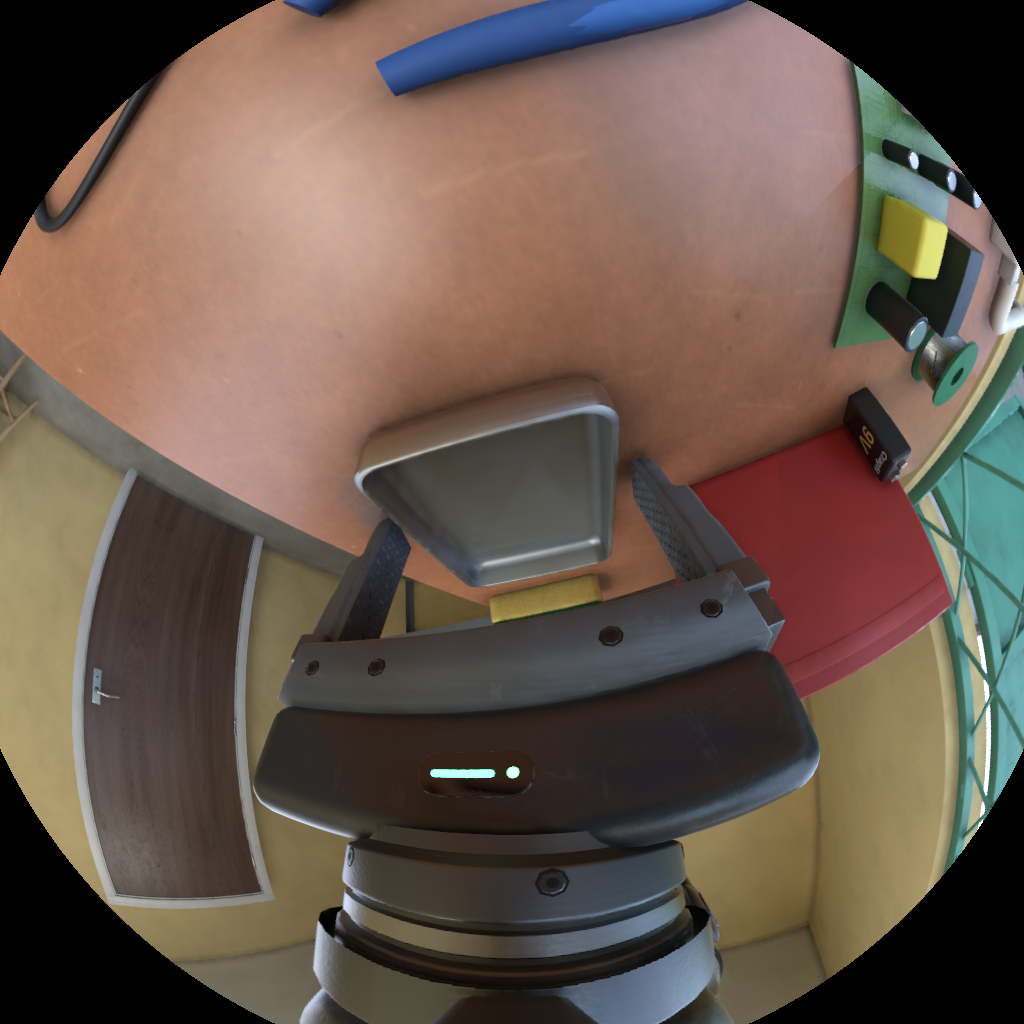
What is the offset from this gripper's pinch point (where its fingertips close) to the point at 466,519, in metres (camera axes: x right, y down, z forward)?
(-0.023, 0.006, 0.011)

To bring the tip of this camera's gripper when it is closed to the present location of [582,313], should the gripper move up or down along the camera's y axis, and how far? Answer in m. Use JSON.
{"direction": "up", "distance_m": 0.053}

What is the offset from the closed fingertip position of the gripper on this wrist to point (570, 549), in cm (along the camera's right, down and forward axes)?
(3.6, 2.5, 5.2)

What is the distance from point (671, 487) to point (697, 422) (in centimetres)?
3.7

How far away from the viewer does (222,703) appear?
100.4 cm

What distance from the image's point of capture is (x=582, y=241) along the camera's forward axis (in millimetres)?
64

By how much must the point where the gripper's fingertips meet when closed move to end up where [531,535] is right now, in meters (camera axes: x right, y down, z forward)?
(0.011, 0.015, 0.035)

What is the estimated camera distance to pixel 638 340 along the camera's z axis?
0.299ft

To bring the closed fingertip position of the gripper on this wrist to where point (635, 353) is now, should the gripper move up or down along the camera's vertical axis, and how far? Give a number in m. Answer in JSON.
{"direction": "up", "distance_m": 0.048}

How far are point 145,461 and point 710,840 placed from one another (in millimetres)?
2934

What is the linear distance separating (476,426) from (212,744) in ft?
6.211

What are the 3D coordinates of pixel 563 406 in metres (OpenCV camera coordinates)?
(0.015, -0.030, 0.093)

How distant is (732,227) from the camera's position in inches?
2.17

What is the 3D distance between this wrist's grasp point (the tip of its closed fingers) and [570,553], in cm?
6.9

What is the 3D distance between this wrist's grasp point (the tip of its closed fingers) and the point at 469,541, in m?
0.044

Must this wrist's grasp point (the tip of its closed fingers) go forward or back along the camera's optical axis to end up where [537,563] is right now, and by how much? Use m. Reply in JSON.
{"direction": "forward", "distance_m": 0.053}

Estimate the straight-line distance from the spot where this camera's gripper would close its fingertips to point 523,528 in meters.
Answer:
0.029

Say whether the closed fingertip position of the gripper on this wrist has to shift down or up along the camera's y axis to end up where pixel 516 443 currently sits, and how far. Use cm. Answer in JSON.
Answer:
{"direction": "up", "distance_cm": 2.3}

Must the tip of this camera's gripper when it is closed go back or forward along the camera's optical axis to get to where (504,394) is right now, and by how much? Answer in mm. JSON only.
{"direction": "back", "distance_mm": 51}

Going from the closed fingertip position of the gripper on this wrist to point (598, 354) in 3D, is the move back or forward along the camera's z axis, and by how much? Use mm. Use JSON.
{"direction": "back", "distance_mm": 59}
